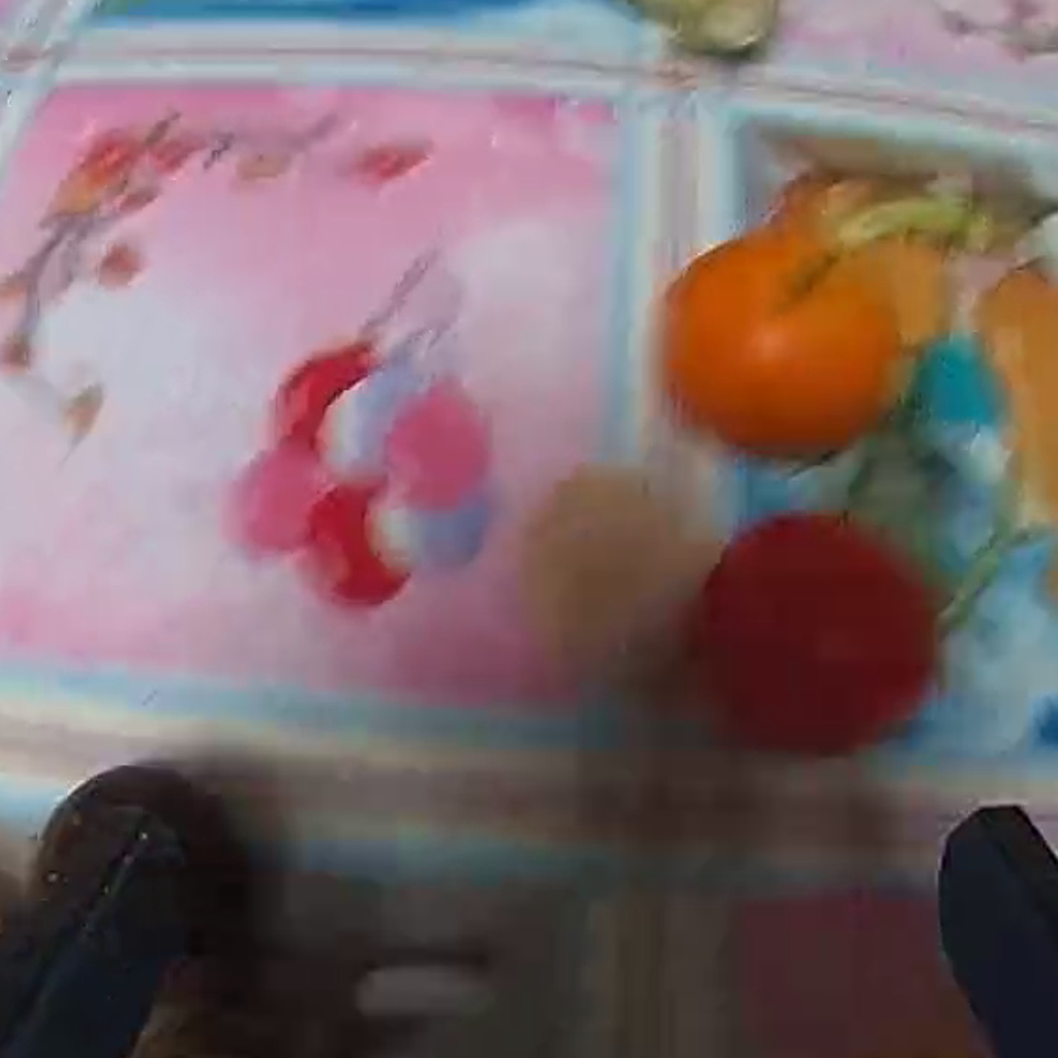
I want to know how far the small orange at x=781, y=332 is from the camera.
Depth: 15.5 cm.

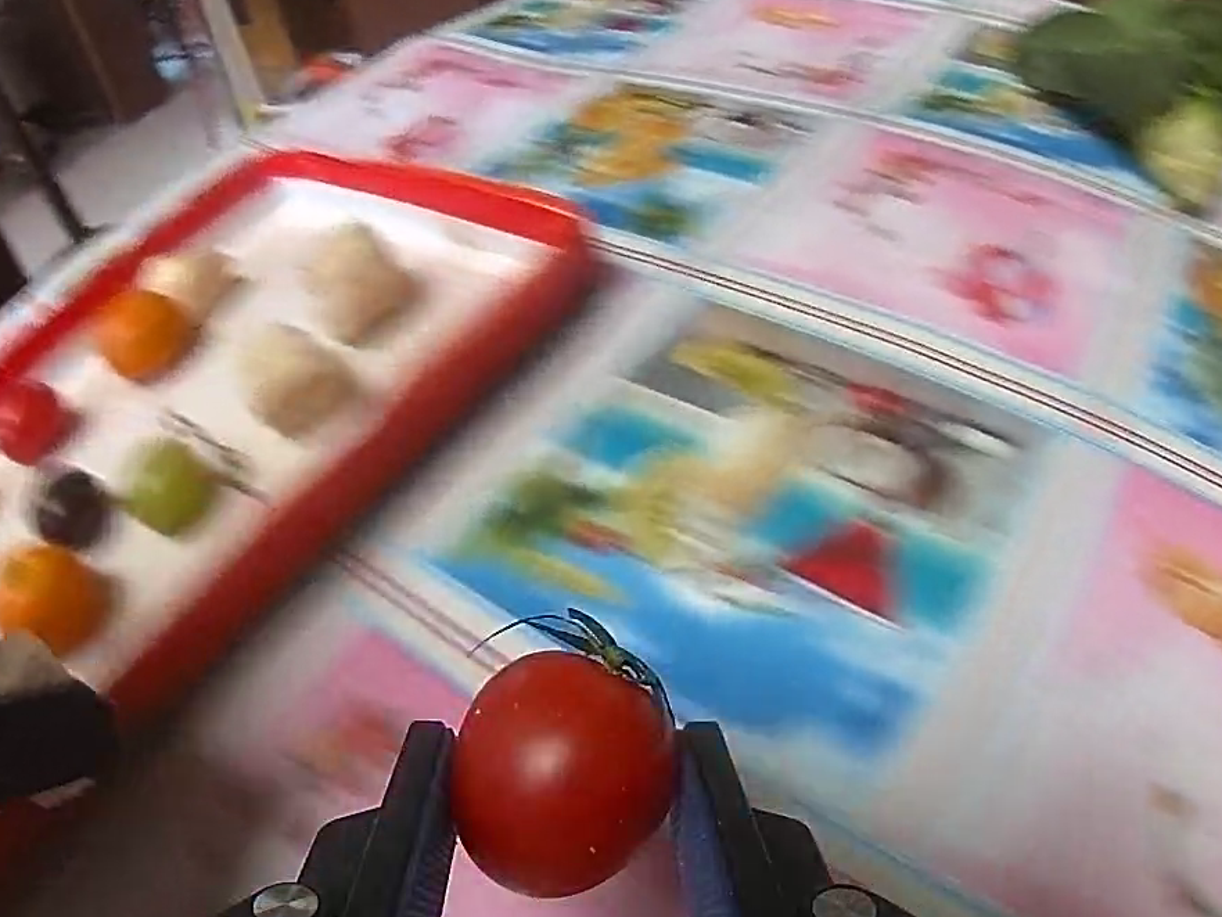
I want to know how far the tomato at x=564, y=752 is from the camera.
Depth: 10.3 cm.

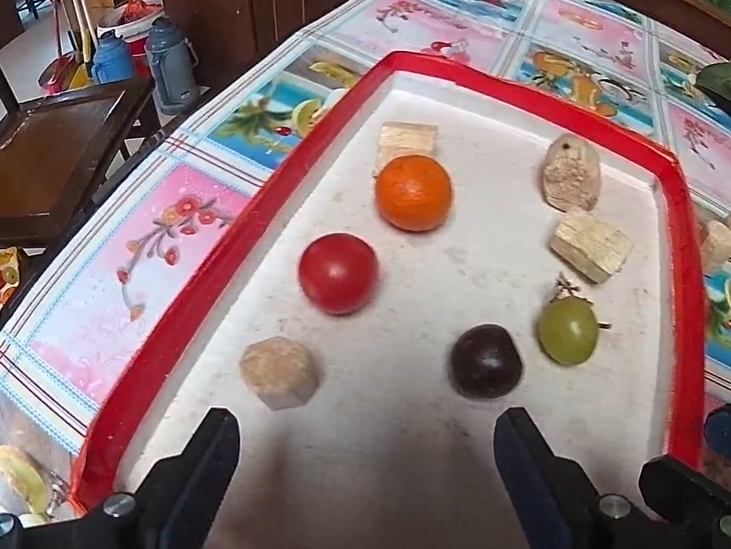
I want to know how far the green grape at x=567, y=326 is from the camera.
Depth: 16.0 cm.

